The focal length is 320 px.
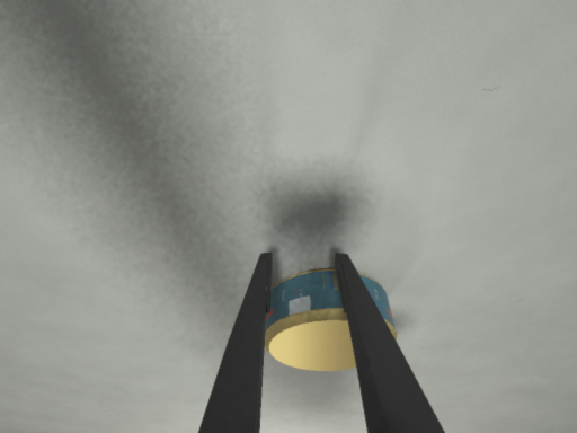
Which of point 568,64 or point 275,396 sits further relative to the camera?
point 275,396

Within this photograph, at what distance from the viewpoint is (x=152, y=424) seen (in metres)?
0.491

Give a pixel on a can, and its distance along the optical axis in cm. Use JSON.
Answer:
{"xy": [316, 320], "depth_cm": 17.5}

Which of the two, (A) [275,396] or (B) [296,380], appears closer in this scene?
(B) [296,380]

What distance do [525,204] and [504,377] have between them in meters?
0.270

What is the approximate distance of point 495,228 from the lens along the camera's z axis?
6.77 inches

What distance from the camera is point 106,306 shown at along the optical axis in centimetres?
23.4

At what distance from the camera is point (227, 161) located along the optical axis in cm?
14.2

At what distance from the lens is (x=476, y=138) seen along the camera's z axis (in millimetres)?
133

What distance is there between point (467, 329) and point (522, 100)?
0.201m

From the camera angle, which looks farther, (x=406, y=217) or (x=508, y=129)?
(x=406, y=217)

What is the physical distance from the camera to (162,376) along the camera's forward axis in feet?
1.109

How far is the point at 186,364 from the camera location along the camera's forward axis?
1.033 ft

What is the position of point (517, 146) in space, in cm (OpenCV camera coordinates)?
(9.8, -3.0, 13.5)

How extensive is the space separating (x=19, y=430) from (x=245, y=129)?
701mm

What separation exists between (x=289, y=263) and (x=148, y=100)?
0.117 m

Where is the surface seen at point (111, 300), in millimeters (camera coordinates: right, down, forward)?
(-128, 61, 228)

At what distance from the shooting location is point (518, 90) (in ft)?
0.389
